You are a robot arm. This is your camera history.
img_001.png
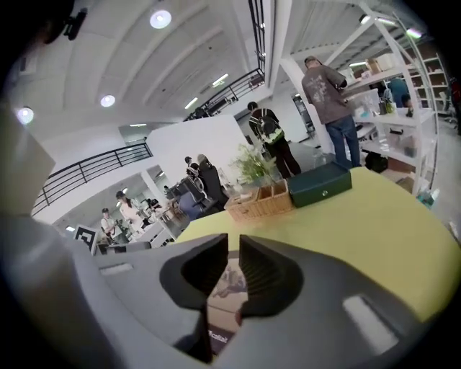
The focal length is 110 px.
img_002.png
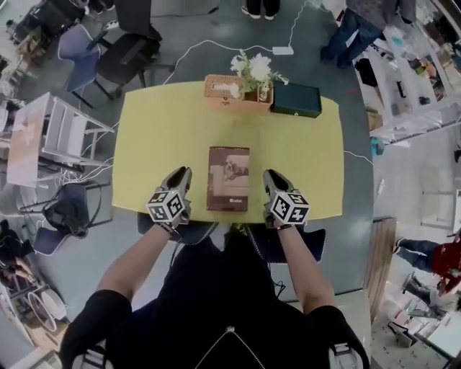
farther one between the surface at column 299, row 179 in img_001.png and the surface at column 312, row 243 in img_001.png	surface at column 299, row 179 in img_001.png
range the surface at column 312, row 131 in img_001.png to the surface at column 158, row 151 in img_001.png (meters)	7.2
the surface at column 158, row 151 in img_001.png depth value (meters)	3.9
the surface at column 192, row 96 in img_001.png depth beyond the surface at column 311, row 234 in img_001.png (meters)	5.2
